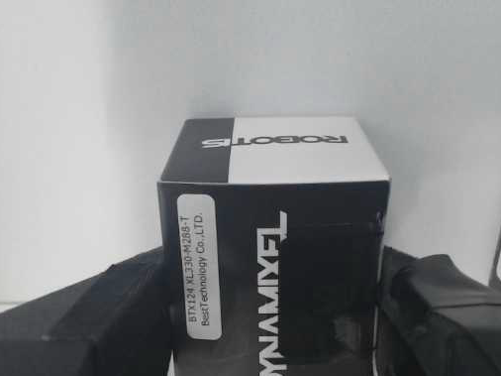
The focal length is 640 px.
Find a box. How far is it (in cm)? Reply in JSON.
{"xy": [272, 202], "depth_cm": 12.4}
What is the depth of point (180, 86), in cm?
17.1
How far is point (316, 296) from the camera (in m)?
0.134
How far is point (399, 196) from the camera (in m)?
0.187
